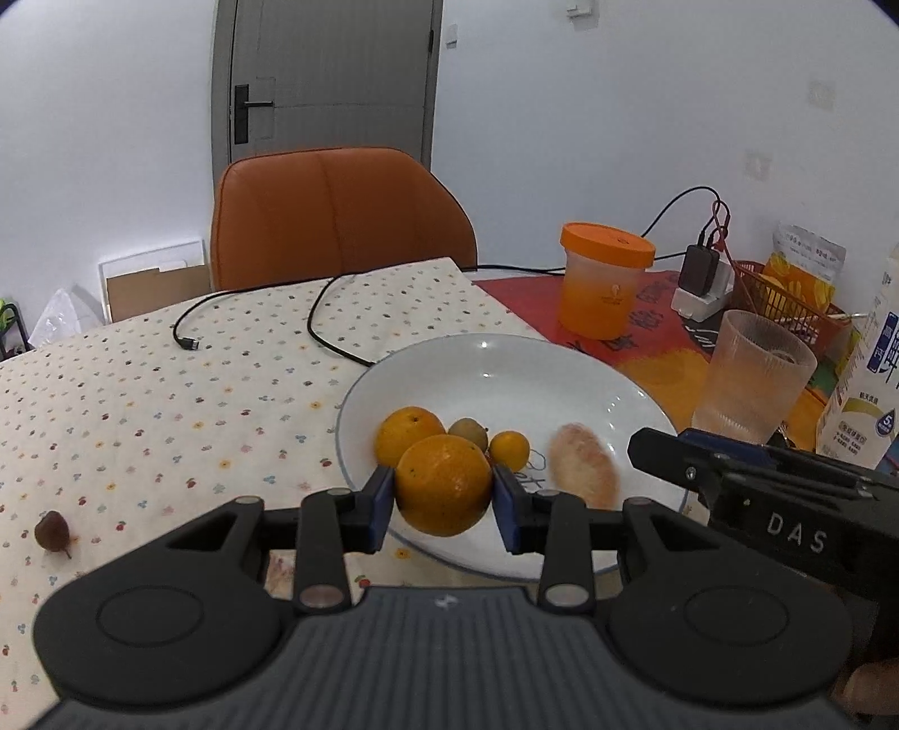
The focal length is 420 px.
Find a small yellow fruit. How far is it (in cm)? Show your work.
Position in the image: (510, 450)
Endpoints: (491, 439), (528, 458)
Span in the image = sqrt((528 - 491)^2 + (458 - 439)^2) = 42 px
Real span ≈ 2.4 cm
Distance = focal length * real span / span in the image = 420 * 2.4 / 42 = 24.0 cm
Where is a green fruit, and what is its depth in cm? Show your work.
Position in the image: (463, 424)
Endpoints: (454, 423), (487, 440)
Span in the image = sqrt((487 - 454)^2 + (440 - 423)^2) = 37 px
Real span ≈ 2.2 cm
Distance = focal length * real span / span in the image = 420 * 2.2 / 37 = 25.0 cm
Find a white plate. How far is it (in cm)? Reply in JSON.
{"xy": [529, 386], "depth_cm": 30.0}
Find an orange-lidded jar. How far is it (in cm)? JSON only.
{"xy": [607, 259], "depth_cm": 36.0}
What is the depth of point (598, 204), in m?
0.898
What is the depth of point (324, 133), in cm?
133.6
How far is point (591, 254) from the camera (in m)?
0.366
